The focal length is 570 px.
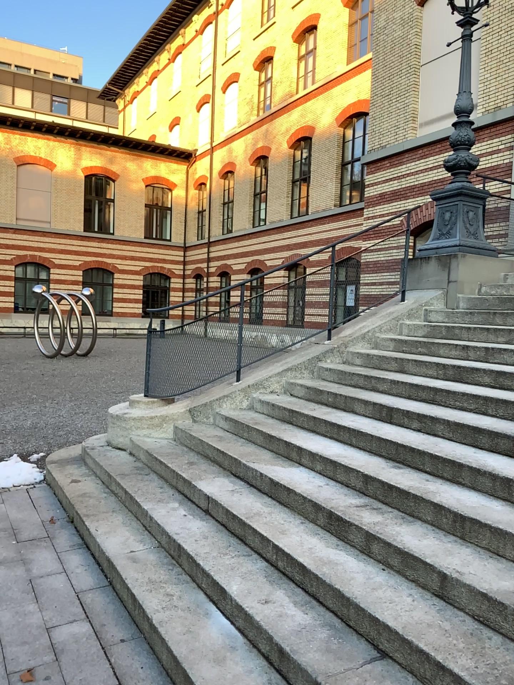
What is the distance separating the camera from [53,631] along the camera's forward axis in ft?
9.45

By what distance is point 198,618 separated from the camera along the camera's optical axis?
275cm

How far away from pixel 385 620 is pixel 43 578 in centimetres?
215

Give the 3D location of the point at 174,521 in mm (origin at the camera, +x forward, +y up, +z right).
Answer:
(3604, -1185, -520)

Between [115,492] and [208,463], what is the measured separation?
764 mm

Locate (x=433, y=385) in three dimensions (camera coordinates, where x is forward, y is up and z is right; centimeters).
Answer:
(429, -38, 134)

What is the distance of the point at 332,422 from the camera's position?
14.2ft

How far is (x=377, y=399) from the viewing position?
14.3 feet

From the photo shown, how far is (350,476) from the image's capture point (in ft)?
11.7

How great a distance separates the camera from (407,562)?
2.63 metres

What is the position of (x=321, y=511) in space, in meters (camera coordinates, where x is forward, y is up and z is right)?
(3.25, -1.01, 0.37)

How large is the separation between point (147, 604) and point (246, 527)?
71 centimetres

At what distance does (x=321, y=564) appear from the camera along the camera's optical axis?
2723 mm

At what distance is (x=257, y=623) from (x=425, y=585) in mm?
761

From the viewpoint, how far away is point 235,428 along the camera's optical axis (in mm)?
4828

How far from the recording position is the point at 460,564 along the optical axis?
2.45 m

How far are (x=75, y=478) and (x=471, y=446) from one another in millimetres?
3327
